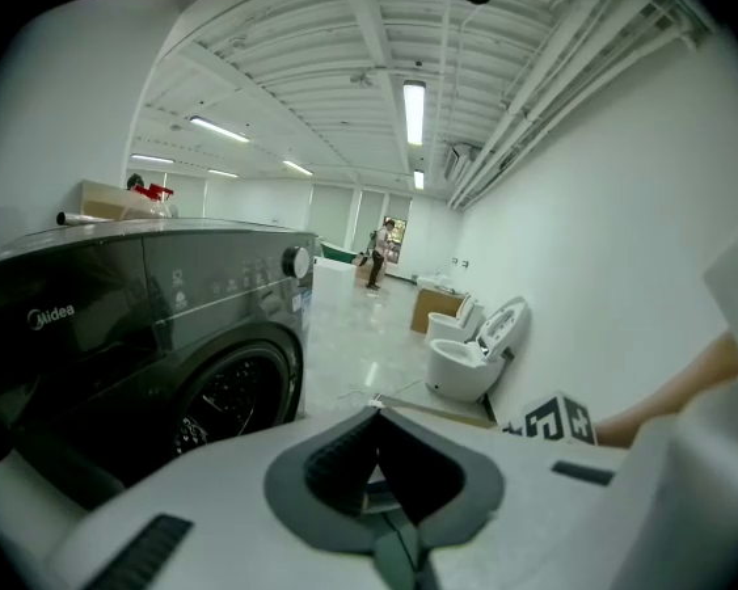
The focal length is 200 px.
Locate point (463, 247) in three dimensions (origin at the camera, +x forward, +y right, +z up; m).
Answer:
(4.183, 2.129, 1.116)

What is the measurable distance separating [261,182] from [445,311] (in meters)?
5.97

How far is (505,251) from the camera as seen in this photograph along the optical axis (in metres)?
2.04

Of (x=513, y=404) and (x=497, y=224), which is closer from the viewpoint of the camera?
(x=513, y=404)

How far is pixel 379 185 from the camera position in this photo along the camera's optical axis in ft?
16.46

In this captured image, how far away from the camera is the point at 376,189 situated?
5.05m

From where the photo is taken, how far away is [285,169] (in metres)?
4.80

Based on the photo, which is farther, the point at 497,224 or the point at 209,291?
the point at 497,224

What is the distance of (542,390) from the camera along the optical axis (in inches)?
35.16

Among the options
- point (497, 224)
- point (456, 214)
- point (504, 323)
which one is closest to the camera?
point (504, 323)

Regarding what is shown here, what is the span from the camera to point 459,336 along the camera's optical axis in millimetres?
2175

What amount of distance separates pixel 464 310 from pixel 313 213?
4.72 metres

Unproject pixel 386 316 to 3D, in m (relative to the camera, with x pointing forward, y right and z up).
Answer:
(3.109, 0.269, -0.343)

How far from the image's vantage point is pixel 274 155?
4.14m

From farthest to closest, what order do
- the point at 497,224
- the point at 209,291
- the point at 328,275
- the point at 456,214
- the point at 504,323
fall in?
the point at 456,214, the point at 328,275, the point at 497,224, the point at 504,323, the point at 209,291

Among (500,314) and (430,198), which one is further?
(430,198)

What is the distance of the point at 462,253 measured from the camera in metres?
4.20

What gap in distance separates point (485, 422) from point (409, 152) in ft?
13.70

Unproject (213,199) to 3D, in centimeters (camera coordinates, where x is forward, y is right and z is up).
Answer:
(486.9, -468.7, 292.0)

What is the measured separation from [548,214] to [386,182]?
14.676 ft

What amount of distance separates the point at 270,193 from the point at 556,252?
6326mm

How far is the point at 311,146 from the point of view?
357.7 centimetres

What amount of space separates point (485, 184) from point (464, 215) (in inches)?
66.63
